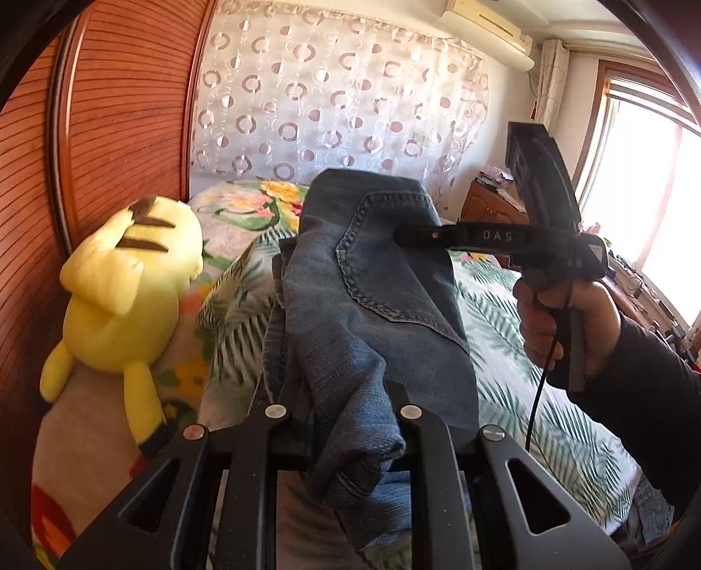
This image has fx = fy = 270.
Operator: distance from camera to the bed at pixel 511,324? Give it in centimeters. Round it.
Robot: 32
Operator: I need the actual distance from the bed at pixel 511,324 to the point at 178,151, not the on-screen one. Give it in centimeters. Round it.
Robot: 117
Operator: distance the blue denim pants at pixel 372,297 and the point at 501,351
Give it in centimeters. Round it.
Robot: 21
Operator: What's the front-to-back distance from the point at 172,176 to the point at 499,153, relative to the camera? Give it in centimeters. Round it.
Robot: 105
Operator: Checking: how far is the point at 262,126 from the point at 339,256? Give it in centimeters. Round it.
Robot: 195
Operator: Tell me the distance between the camera and the blue denim pants at pixel 372,297. Give it in centimeters. Round it.
Robot: 16
Operator: From the camera's point of view, which is nearer: the point at 192,376 or the point at 339,256?
Robot: point at 339,256
Operator: how far away is the point at 172,176 from the point at 192,376
Give it in centimeters. Round it.
Robot: 84
